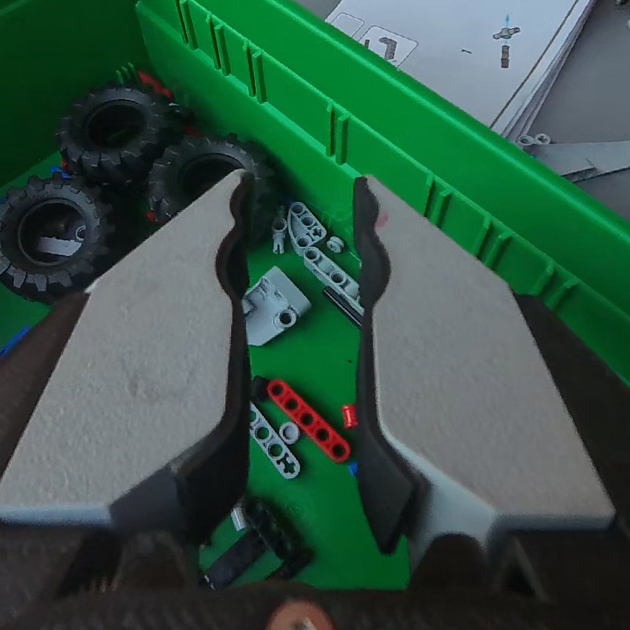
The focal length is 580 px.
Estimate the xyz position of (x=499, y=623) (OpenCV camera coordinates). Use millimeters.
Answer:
(16, 26, 55)

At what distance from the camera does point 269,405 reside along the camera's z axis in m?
0.236

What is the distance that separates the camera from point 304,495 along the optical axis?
0.733 ft

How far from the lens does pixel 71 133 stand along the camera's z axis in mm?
250

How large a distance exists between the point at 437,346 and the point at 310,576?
15.4 centimetres

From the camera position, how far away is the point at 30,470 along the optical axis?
7.0 centimetres

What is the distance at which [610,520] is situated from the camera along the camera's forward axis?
0.067 metres

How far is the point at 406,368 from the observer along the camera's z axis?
0.083 meters

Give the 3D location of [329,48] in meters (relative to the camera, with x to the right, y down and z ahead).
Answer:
(0.005, -0.090, 0.184)

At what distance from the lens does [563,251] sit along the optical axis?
0.169m

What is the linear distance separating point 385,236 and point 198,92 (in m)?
0.202

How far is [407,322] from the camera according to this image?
0.090m

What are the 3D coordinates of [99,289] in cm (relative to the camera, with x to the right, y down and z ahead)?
(-3.5, -0.5, 9.5)

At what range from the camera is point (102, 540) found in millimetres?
66
